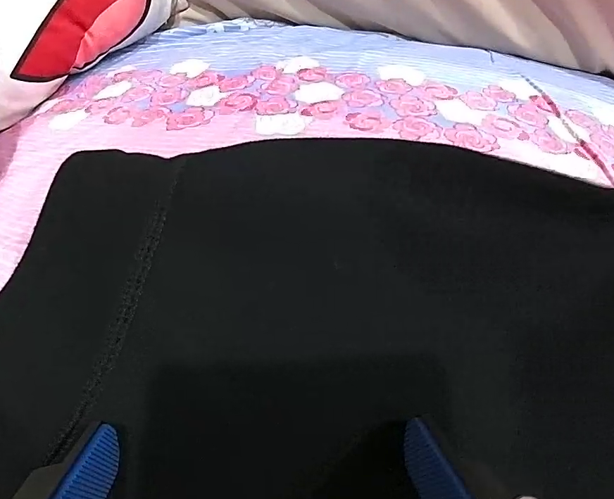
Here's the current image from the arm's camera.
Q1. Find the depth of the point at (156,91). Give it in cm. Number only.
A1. 35.3

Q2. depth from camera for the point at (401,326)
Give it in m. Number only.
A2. 0.144

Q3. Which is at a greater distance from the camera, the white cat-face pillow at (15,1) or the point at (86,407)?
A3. white cat-face pillow at (15,1)

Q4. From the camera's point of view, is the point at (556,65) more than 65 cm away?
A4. No

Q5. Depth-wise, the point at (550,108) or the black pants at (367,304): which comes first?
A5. black pants at (367,304)

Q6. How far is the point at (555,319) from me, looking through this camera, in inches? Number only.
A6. 5.7

